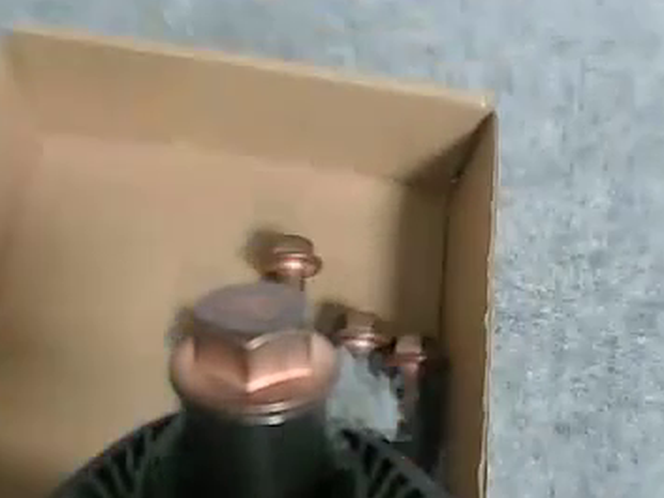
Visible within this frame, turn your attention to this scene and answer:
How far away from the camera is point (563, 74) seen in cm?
34.6

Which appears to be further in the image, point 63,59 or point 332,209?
point 332,209

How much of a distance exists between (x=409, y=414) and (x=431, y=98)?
9.9cm

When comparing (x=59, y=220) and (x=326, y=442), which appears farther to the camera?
(x=59, y=220)

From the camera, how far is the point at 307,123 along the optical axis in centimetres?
28.6

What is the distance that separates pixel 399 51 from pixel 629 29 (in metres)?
0.099

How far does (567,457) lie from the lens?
275 millimetres

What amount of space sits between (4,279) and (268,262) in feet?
0.287

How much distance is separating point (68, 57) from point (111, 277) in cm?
7.2

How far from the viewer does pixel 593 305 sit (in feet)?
0.988

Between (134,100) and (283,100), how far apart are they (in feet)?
0.167

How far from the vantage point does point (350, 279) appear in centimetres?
29.3

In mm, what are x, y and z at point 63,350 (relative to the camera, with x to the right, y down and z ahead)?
(-87, 33, 270)

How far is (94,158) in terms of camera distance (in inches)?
11.90

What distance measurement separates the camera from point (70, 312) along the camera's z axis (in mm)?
276

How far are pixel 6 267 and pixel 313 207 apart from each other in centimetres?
10.6

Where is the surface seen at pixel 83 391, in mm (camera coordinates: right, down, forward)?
(-79, 45, 265)

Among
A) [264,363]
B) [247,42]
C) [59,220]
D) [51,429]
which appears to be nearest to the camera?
[264,363]

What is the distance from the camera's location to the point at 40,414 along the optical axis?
260 mm

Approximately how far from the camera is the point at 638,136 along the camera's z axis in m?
0.336

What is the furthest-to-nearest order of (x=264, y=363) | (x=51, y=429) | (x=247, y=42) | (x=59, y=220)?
(x=247, y=42) > (x=59, y=220) > (x=51, y=429) > (x=264, y=363)

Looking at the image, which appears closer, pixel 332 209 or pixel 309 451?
pixel 309 451

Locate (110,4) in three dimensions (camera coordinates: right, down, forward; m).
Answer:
(-0.087, -0.096, 0.335)
